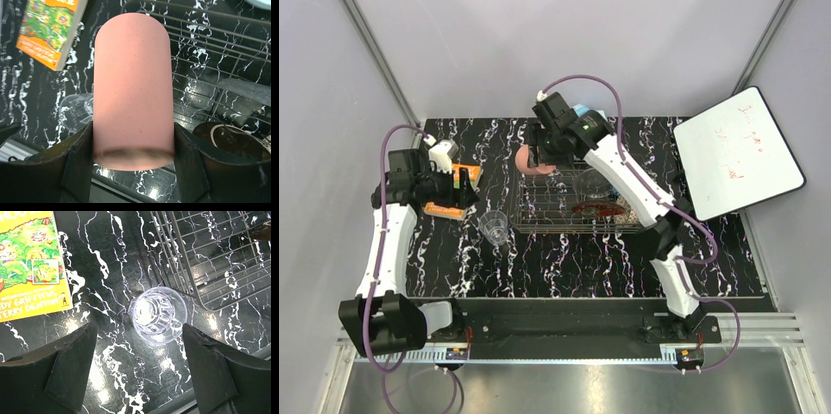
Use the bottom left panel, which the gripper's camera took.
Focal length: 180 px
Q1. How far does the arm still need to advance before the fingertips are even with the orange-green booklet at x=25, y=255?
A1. 151 mm.

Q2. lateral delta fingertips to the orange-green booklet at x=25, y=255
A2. Left by 178 mm.

